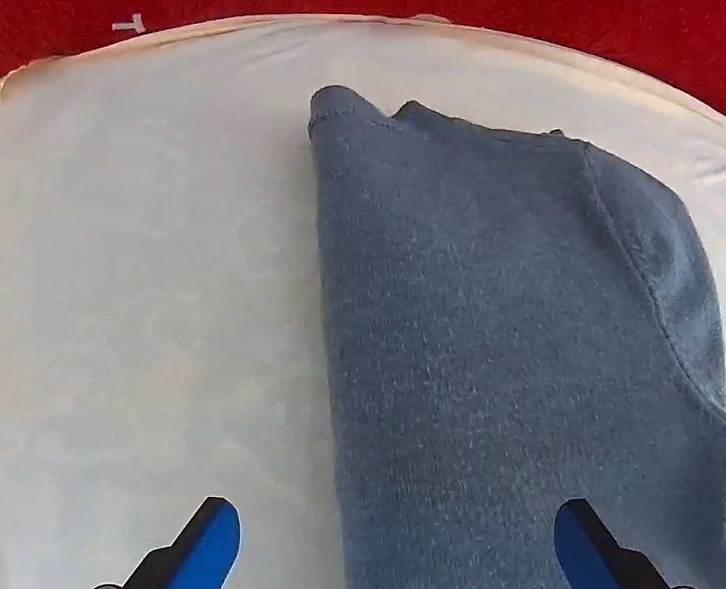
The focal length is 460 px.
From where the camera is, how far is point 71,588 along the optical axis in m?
0.18

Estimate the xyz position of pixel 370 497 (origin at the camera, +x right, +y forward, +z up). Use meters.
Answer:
(0.002, 0.157, -0.075)

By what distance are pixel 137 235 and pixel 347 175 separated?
142 mm

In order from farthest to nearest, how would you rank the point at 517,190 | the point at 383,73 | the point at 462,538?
the point at 383,73 > the point at 517,190 > the point at 462,538

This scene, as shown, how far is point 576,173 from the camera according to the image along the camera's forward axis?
8.71 inches

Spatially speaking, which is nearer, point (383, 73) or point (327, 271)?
point (327, 271)

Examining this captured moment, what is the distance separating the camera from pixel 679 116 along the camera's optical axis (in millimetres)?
339

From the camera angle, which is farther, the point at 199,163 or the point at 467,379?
the point at 199,163

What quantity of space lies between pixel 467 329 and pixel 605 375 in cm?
6.7

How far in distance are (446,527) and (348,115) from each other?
0.638 feet

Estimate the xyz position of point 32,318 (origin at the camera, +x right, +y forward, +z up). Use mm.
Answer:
(-212, 235, -5)

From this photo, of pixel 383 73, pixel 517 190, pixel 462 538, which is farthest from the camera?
pixel 383 73

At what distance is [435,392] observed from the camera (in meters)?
0.17

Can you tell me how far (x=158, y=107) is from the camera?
0.946 ft

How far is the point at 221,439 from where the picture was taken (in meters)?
0.22

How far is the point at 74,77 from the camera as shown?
0.987 feet

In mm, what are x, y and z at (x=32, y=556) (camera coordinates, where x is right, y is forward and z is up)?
(-206, 185, -144)

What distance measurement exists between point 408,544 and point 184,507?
123mm

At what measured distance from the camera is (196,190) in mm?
266

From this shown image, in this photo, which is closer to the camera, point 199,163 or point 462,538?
point 462,538

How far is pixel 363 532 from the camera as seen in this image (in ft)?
0.50

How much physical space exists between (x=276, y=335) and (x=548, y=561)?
173 millimetres

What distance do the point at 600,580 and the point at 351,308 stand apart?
0.13 m
